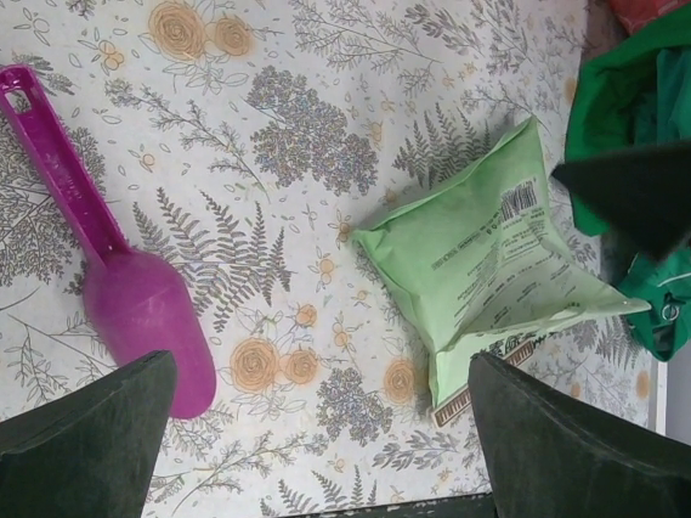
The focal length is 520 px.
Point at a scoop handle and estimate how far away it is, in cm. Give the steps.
Pixel: (37, 125)
Endpoints: (39, 173), (75, 153)
Apparent size = √((75 - 39)² + (173 - 153)²) = 41 px
Physical size ≈ 2.2 cm
Depth = focal length × physical size / apparent size = 520 × 2.2 / 41 = 27.9 cm
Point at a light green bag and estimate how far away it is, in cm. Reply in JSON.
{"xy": [487, 281], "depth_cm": 48.1}
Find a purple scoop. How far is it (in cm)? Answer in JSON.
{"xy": [140, 311], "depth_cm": 29.7}
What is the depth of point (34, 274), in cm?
30.3
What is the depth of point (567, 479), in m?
0.090
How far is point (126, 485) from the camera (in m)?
0.115
